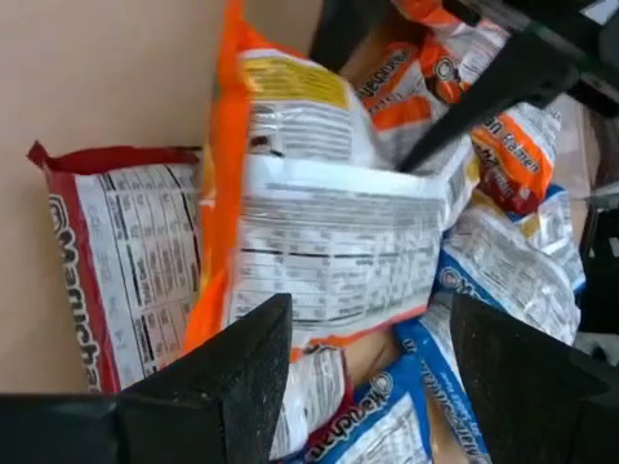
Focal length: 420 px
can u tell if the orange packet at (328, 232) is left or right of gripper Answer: Hmm, left.
